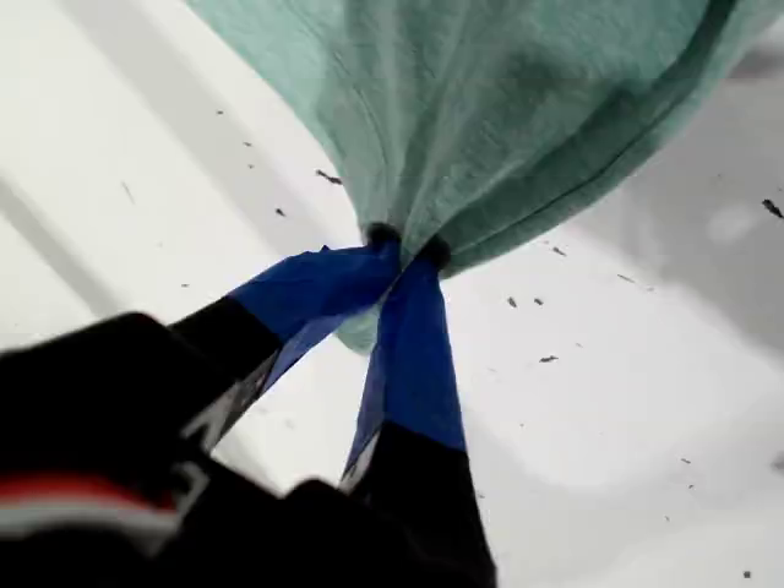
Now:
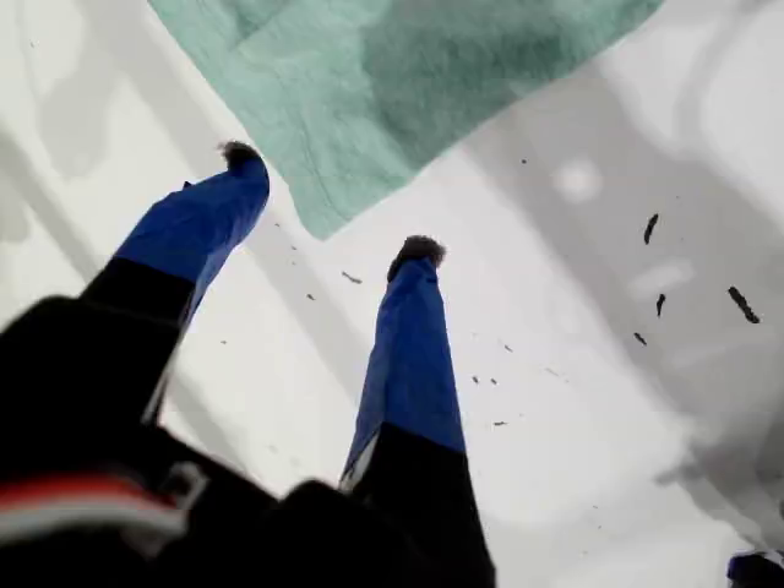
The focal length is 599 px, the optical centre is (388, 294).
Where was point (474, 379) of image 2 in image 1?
[511, 302]
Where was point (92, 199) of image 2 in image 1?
out of view
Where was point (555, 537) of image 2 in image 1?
[628, 500]
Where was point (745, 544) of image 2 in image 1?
out of view
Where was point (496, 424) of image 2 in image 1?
[544, 360]
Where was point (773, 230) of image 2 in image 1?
out of view
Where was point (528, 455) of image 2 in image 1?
[590, 398]
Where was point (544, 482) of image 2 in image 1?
[612, 432]
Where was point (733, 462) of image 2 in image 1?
out of view
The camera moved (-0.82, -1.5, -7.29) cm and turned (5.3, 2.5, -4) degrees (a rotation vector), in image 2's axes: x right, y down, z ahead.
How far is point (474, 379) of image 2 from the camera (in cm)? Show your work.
In image 1: (511, 302)
Lens distortion: small
Corrected for the turn = (511, 302) rotated by (-5.3, -2.5, 4) degrees = (482, 365)
Disparity in y = 365 - 379 = -14 px
Pixels from centre = 365 - 294 = 71 px
Depth = (focal length · move down - pixels from centre · move ahead) / disparity = (599 · (-1.5) - 71 · (-7.29)) / (-14) = (-898.5 - (-517.59)) / (-14) = -380.91 / (-14) = 27.2 cm
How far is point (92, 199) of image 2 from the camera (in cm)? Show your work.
In image 1: out of view, so can't triangulate
Estimated depth ≈ 33.2 cm
